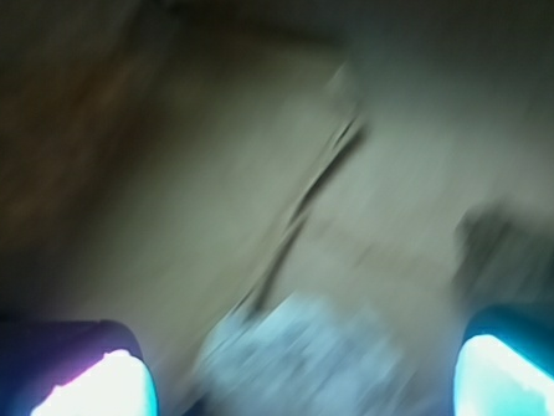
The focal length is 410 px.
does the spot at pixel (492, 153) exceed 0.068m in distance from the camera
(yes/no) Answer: Yes
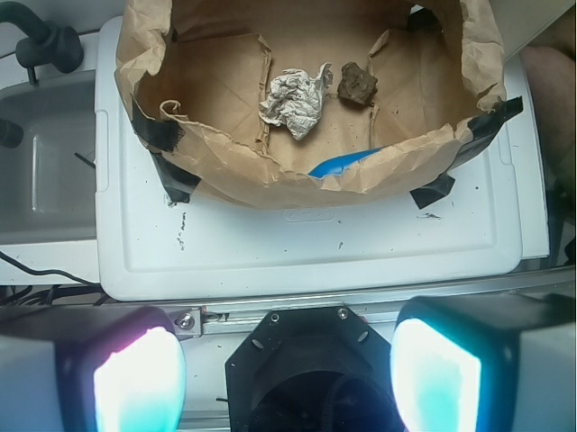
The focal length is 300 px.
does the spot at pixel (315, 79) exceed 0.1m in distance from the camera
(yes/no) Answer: Yes
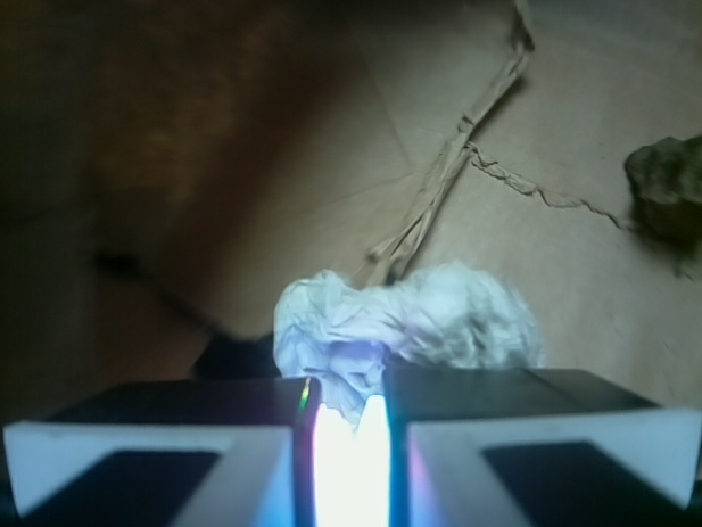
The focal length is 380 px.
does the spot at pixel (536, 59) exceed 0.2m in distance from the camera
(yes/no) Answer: No
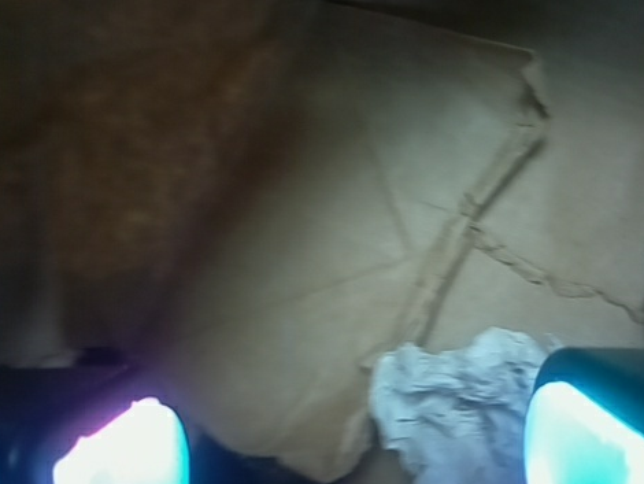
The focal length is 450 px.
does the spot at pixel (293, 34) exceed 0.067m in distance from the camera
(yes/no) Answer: Yes
